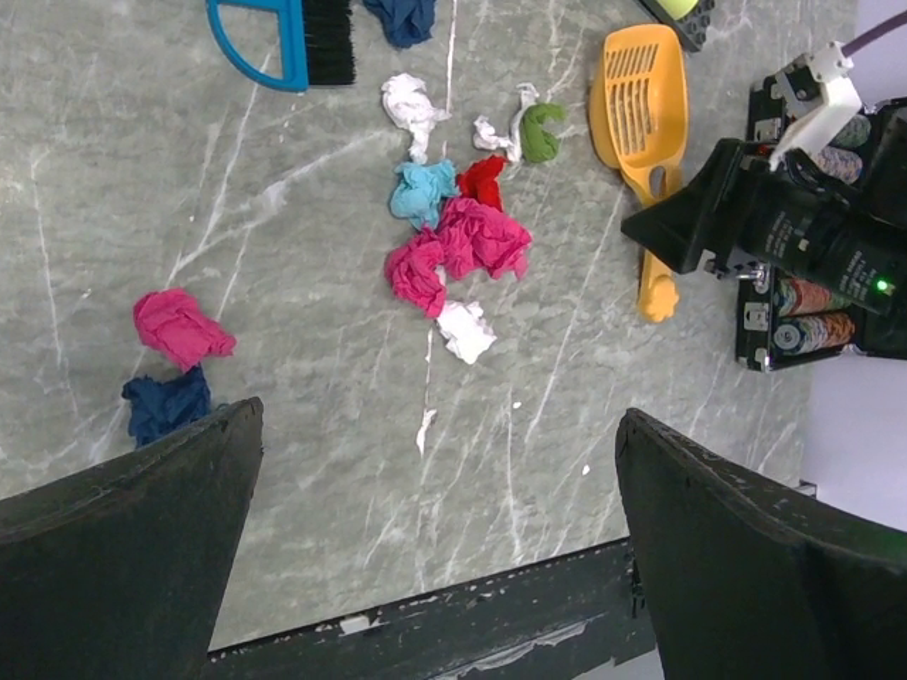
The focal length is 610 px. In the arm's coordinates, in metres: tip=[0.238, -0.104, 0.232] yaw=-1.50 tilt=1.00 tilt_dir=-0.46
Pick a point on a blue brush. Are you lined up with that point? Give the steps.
Blue brush: at (315, 31)
Spot straight below the gripper: (204, 351)
Error right in the image: about 0.066 m
Error up in the image: about 0.177 m
Image right, in the arm's axes = (cos(yaw), sin(yaw)) = (cos(-1.50), sin(-1.50)) = (0.071, -0.997)
Image up, in the arm's axes = (-sin(yaw), cos(yaw)) = (0.997, 0.071)
Move = error right * image right + error up * image up = 0.066 * (0.071, -0.997) + 0.177 * (0.997, 0.071) = (0.181, -0.053) m
Goal = tip + move = (0.238, -0.104) + (0.181, -0.053) = (0.419, -0.157) m
Distance to move = sqrt(0.181^2 + (-0.053)^2) = 0.189 m
Lined up (within 0.02 m)? 0.189 >= 0.02, so no
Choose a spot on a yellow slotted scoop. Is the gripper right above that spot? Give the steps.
Yellow slotted scoop: at (637, 95)
Spot straight below the gripper: (204, 351)
Error right in the image: about 0.349 m
Error up in the image: about 0.197 m
Image right, in the arm's axes = (cos(yaw), sin(yaw)) = (cos(-1.50), sin(-1.50)) = (0.071, -0.997)
Image up, in the arm's axes = (-sin(yaw), cos(yaw)) = (0.997, 0.071)
Move = error right * image right + error up * image up = 0.349 * (0.071, -0.997) + 0.197 * (0.997, 0.071) = (0.221, -0.334) m
Goal = tip + move = (0.238, -0.104) + (0.221, -0.334) = (0.459, -0.438) m
Distance to move = sqrt(0.221^2 + (-0.334)^2) = 0.400 m
Lined up (within 0.02 m)? 0.400 >= 0.02, so no
